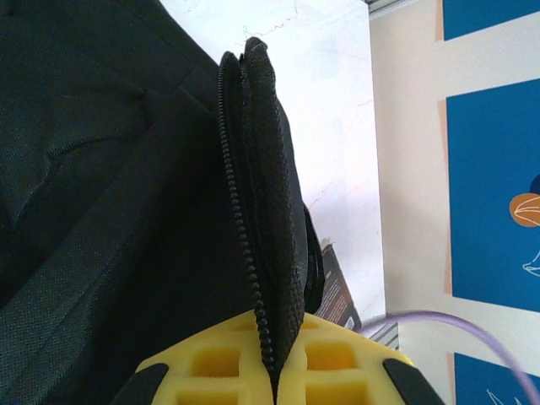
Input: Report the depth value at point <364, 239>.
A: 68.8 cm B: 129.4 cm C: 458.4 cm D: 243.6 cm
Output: A
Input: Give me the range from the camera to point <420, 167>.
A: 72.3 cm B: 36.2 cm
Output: A
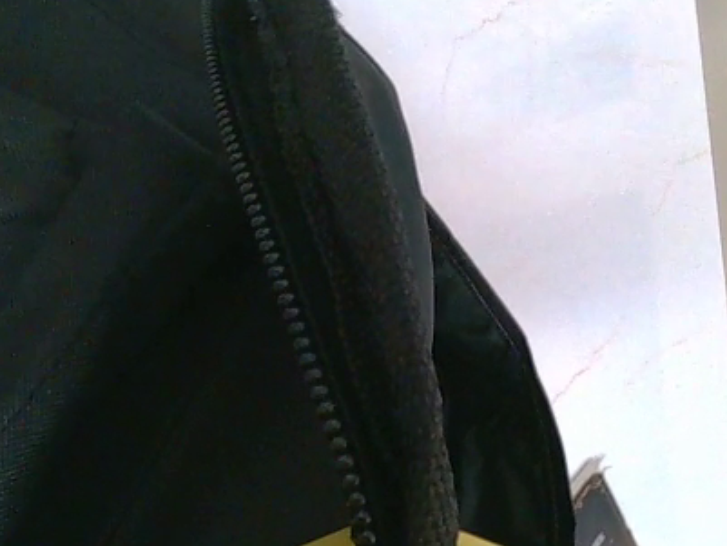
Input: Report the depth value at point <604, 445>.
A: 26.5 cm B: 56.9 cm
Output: B
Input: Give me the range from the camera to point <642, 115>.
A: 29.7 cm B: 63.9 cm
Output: B
